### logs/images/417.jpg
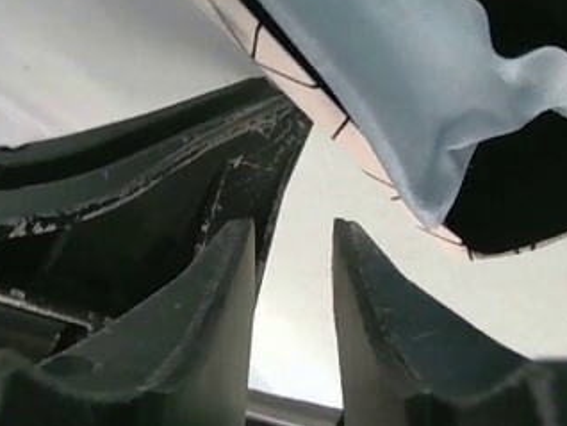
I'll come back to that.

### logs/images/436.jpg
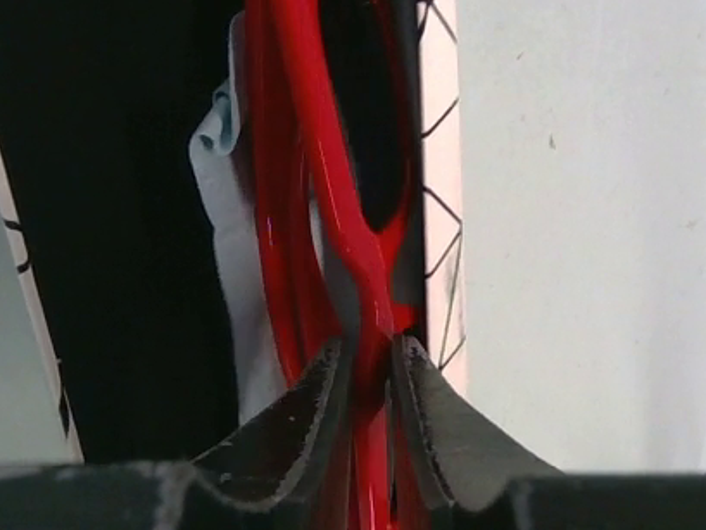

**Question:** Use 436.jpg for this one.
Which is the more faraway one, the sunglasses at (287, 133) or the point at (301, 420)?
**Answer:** the sunglasses at (287, 133)

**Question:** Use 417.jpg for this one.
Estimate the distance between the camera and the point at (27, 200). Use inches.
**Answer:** about 6.2 inches

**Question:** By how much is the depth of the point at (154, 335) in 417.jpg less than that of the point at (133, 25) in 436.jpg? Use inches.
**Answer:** 1.5 inches

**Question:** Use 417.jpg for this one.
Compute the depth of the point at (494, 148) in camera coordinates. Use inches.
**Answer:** about 7.1 inches

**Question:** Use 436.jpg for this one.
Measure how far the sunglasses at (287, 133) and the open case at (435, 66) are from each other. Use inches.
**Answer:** about 1.4 inches

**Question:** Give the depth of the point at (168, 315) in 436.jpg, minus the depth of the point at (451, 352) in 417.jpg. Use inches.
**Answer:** 2.4 inches

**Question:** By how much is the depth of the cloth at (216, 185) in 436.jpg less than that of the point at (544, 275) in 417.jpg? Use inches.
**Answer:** 4.0 inches

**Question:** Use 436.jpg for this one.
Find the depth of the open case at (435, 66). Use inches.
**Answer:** about 5.4 inches

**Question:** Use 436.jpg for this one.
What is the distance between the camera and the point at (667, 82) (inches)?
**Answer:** about 10.4 inches

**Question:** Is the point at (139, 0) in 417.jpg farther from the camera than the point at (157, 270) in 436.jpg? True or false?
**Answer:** true

